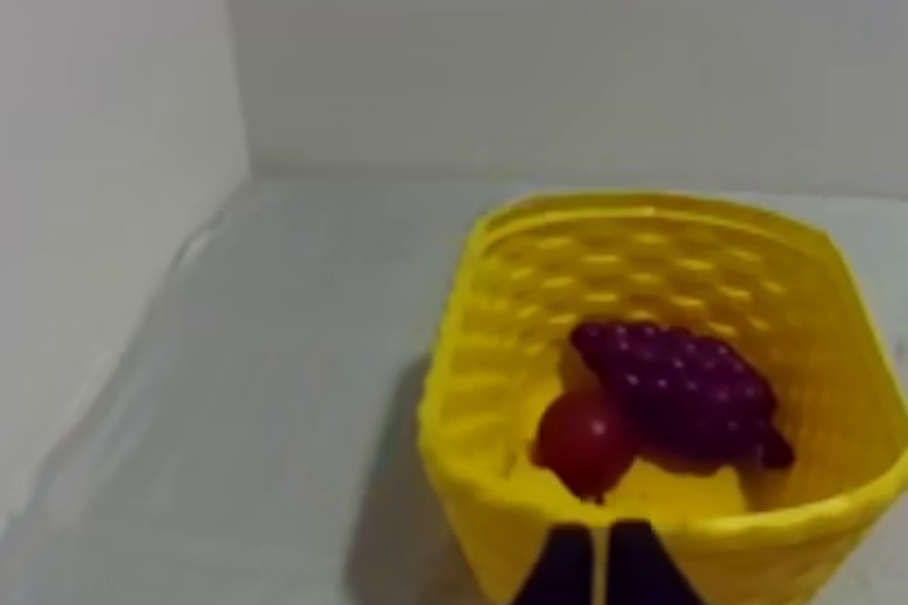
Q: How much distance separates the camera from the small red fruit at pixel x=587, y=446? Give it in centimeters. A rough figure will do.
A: The camera is 41 cm from the small red fruit at pixel x=587, y=446.
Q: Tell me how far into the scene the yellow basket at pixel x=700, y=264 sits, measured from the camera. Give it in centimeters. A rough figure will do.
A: Estimated at 46 cm.
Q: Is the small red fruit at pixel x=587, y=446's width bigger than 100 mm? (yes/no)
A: no
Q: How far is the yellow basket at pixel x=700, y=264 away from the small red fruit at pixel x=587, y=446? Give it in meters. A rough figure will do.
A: About 0.12 m.
